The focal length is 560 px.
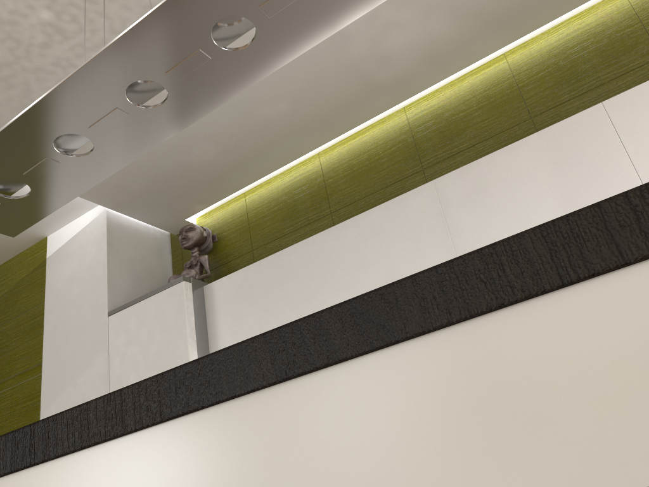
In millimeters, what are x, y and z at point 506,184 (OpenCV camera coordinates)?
(665, -214, 2050)

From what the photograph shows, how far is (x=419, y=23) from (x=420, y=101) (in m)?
0.53

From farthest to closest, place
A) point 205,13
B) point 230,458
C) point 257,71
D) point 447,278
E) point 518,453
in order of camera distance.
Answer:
point 257,71 → point 205,13 → point 230,458 → point 447,278 → point 518,453

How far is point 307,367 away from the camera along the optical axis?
1.72 ft

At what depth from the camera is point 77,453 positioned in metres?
0.67

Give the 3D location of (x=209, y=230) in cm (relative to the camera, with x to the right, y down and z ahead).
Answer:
(-66, -7, 321)

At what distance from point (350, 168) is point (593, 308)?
252cm

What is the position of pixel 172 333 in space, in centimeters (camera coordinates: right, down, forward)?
(-70, 41, 258)

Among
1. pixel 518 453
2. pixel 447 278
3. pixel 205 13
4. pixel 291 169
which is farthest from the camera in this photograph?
pixel 291 169

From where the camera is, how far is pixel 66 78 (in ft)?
4.37

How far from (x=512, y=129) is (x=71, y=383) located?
8.10 feet

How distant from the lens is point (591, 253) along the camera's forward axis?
16.5 inches

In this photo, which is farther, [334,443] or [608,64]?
[608,64]

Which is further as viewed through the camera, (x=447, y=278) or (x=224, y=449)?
(x=224, y=449)

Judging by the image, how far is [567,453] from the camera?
0.40 m

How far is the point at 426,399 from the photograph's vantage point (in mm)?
460

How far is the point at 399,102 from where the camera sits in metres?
2.71

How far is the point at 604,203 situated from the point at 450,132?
2.29 meters

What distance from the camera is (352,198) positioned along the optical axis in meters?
2.83

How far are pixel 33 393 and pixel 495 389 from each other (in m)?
3.16

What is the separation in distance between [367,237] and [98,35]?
1.27 meters

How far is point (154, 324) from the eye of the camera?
2663 millimetres

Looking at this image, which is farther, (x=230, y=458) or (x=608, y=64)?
(x=608, y=64)
